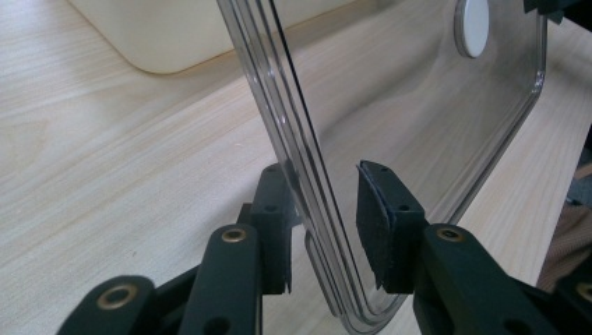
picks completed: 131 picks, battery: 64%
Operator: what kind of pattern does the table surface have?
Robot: a light wood grain
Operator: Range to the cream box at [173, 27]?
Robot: Approximately 17.1 cm
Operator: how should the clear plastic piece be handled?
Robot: hold it gently by its edge and don't squeeze too hard, so it doesn't crack or get scratched.
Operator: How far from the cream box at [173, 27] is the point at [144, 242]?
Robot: Approximately 11.9 cm
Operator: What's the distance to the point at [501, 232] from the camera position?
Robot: Approximately 19.2 cm
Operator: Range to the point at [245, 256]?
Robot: Approximately 6.3 cm
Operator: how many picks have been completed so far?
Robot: 131 picks
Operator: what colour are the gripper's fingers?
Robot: the gripper's fingers are black.
